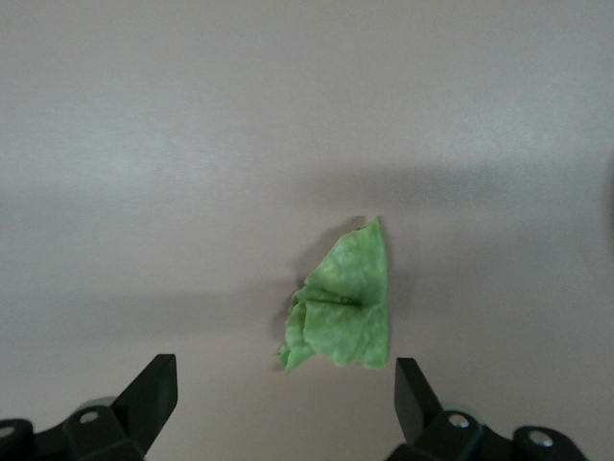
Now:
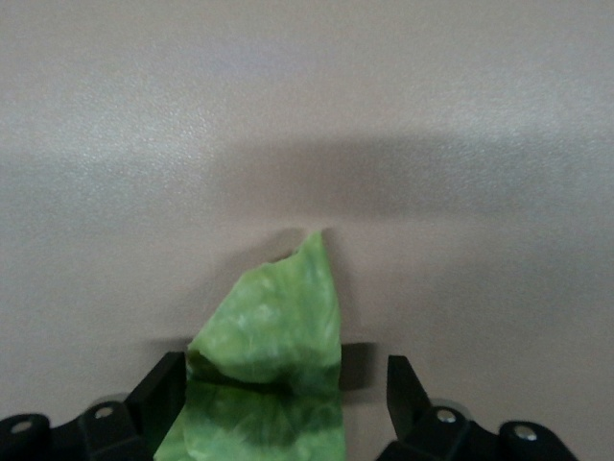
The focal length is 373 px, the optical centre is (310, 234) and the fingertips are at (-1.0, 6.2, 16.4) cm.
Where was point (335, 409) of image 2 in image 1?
[384, 311]
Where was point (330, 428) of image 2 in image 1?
[381, 322]
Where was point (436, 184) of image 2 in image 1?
[435, 192]
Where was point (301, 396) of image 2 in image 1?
[367, 303]
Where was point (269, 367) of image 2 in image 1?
[351, 286]
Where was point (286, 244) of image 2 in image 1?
[357, 224]
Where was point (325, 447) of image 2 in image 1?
[378, 333]
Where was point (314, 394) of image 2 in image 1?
[373, 302]
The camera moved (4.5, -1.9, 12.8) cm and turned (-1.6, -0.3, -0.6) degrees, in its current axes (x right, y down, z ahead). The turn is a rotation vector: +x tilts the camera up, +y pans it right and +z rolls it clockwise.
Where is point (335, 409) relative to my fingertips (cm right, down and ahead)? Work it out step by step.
In image 1: (384, 311)
Lens distortion: small
Without the rotation = (384, 311) rotated by (1.6, 0.3, 0.6) degrees = (385, 301)
Parallax in y = 301 - 409 = -108 px
Pixels from centre = 301 - 234 = 67 px
Depth = (focal length · move down - pixels from centre · move ahead) / parallax = (373 · (-1.9) - 67 · 12.8) / (-108) = (-708.7 - 857.6) / (-108) = -1566.3 / (-108) = 14.5 cm
Right of the camera = (x - centre x) · depth / focal length = (335 - 310) · 14.5 / 373 = 1.0 cm
Down from the camera = (y - centre y) · depth / focal length = (409 - 234) · 14.5 / 373 = 6.8 cm
Offset = (right, down, depth) - fingertips = (1.0, 6.8, 14.5) - (-1.0, 6.2, 16.4) = (2.0, 0.6, -1.9) cm
Between the fingers? maybe
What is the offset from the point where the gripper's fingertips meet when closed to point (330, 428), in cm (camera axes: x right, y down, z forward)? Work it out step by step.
In image 1: (381, 322)
Lens distortion: small
Without the rotation = (381, 322) rotated by (1.6, 0.3, 0.6) degrees = (382, 312)
Parallax in y = 312 - 428 = -116 px
Pixels from centre = 312 - 234 = 78 px
Depth = (focal length · move down - pixels from centre · move ahead) / parallax = (373 · (-1.9) - 78 · 12.8) / (-116) = (-708.7 - 998.4) / (-116) = -1707.1 / (-116) = 14.7 cm
Right of the camera = (x - centre x) · depth / focal length = (330 - 310) · 14.7 / 373 = 0.8 cm
Down from the camera = (y - centre y) · depth / focal length = (428 - 234) · 14.7 / 373 = 7.6 cm
Offset = (right, down, depth) - fingertips = (0.8, 7.6, 14.7) - (-1.0, 6.2, 16.4) = (1.8, 1.4, -1.7) cm
Between the fingers? maybe
